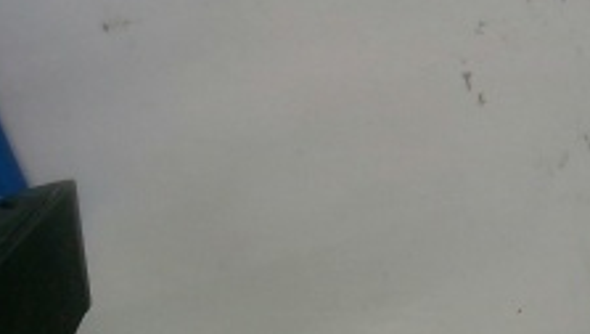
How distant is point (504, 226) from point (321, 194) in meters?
0.081

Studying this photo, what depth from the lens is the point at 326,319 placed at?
0.258 meters

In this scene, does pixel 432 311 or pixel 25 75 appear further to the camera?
pixel 432 311

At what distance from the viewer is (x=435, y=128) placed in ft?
0.781

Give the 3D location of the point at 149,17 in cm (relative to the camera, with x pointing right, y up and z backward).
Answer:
(-5.7, 5.8, -22.2)

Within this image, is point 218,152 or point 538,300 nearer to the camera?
point 218,152

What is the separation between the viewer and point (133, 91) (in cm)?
22.8

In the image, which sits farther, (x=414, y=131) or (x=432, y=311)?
(x=432, y=311)

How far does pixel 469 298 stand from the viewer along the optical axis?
0.258 m

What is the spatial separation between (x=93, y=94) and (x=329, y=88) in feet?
0.309

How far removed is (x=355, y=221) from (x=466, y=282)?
58 mm

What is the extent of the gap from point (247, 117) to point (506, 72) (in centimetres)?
10.6

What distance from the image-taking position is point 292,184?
0.241m

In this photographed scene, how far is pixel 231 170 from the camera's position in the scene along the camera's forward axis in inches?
9.39

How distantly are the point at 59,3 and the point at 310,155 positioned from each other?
115 millimetres

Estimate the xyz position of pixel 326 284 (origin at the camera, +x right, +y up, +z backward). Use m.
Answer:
(0.014, -0.052, -0.253)

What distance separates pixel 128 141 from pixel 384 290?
0.128 metres

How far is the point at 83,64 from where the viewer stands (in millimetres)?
225

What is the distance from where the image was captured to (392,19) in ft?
0.743

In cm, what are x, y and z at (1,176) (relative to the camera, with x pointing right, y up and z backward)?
(-11.2, -0.4, -21.6)

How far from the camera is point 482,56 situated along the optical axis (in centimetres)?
23.2
